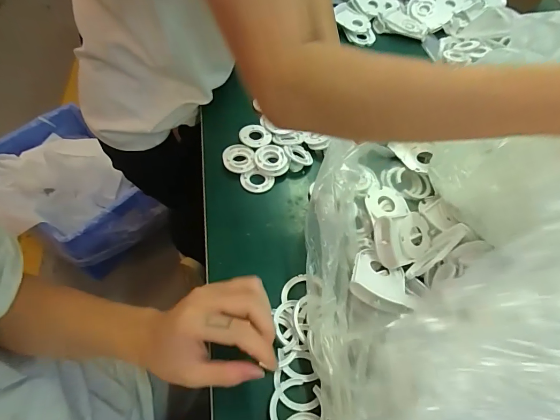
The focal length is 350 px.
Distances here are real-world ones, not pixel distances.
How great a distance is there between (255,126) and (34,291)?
0.338 m

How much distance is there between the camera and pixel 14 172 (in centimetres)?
114.5

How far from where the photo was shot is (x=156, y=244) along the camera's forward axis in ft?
4.267

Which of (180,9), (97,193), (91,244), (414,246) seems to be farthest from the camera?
(97,193)

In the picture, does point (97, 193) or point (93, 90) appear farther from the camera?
point (97, 193)

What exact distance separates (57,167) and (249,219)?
1025 millimetres

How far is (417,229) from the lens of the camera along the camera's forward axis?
1.374 ft

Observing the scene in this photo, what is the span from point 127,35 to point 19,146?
1.137 m

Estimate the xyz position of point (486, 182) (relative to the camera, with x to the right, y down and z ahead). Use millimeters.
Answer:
(192, -25, 323)

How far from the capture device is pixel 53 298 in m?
0.355

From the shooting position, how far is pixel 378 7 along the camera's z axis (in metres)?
0.761

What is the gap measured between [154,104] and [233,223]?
23.1 centimetres

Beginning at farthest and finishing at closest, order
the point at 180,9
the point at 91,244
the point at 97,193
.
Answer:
the point at 97,193 → the point at 91,244 → the point at 180,9

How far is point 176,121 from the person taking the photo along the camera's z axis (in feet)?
1.770

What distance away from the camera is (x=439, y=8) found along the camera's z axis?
2.536ft

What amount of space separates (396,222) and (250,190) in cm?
18.7

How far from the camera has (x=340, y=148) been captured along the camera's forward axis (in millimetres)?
461

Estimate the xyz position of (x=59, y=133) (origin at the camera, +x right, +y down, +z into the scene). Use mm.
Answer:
(-865, -301, 1362)

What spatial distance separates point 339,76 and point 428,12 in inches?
25.73

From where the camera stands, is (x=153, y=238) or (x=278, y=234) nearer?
(x=278, y=234)

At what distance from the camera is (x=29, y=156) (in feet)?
3.863

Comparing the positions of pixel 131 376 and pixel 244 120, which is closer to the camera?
pixel 131 376

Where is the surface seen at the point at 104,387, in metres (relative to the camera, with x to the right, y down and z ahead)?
(-0.218, 0.220, 0.431)
